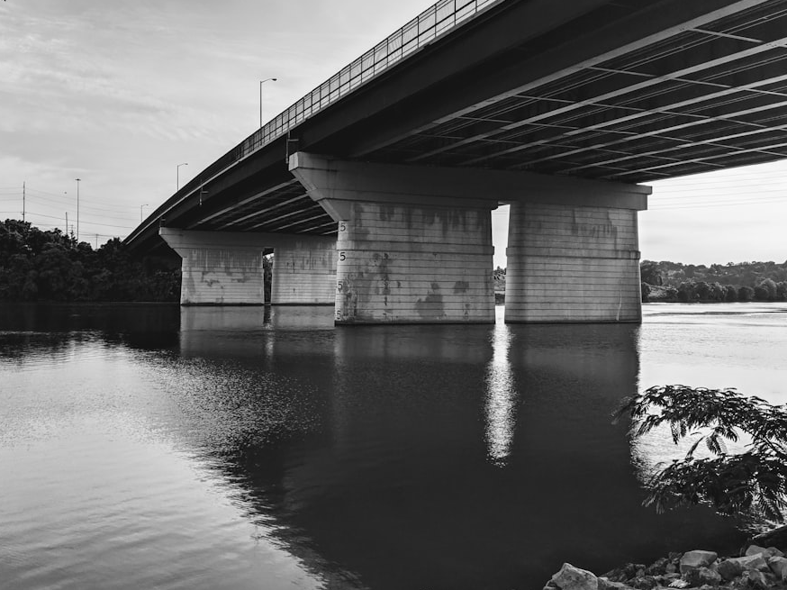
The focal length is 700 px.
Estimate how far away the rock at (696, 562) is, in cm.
648.8
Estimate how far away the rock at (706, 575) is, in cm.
606.4
